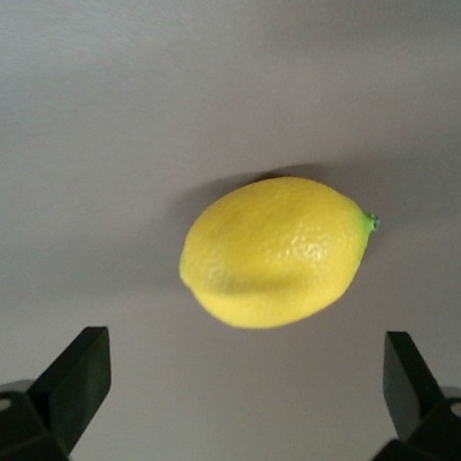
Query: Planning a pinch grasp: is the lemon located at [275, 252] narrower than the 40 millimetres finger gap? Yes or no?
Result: no
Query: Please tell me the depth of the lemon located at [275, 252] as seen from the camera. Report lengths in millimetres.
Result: 188
